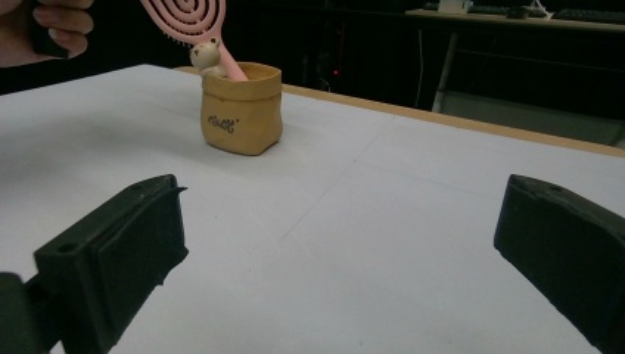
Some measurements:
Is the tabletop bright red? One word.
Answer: No
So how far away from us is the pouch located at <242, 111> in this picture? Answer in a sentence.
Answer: The estimated depth of the pouch located at <242, 111> from the camera is 11.8 inches.
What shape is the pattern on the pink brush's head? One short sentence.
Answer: The pattern is a spiral.
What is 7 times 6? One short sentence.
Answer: Seven times six is 42.
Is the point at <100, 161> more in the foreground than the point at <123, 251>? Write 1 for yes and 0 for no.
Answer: 0
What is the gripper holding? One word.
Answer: Nothing
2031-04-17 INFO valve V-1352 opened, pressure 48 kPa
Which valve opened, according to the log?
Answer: Valve V-1352
